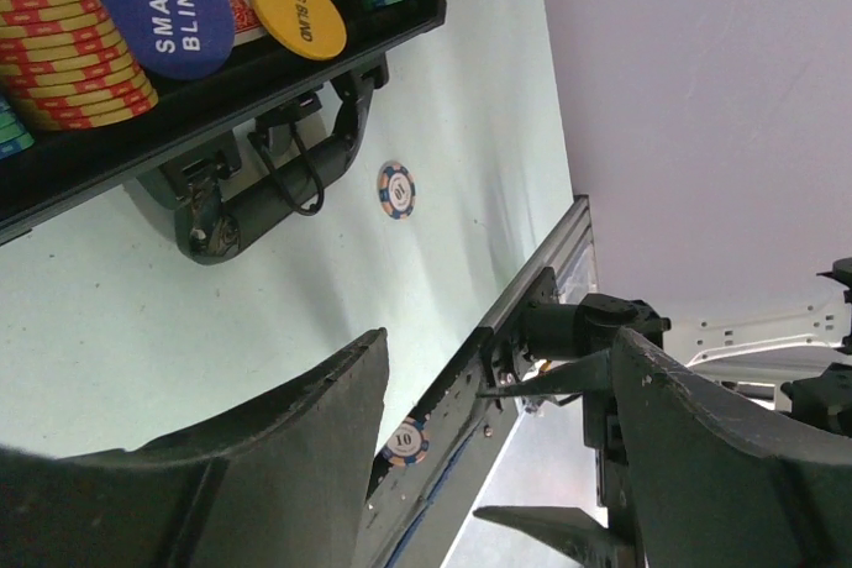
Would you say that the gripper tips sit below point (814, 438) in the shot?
No.
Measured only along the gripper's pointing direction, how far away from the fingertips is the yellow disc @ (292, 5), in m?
0.176 meters.
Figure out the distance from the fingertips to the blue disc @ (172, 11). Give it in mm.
178 millimeters.
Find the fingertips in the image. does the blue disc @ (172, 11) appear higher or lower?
Higher.
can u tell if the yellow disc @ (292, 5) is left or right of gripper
Left.
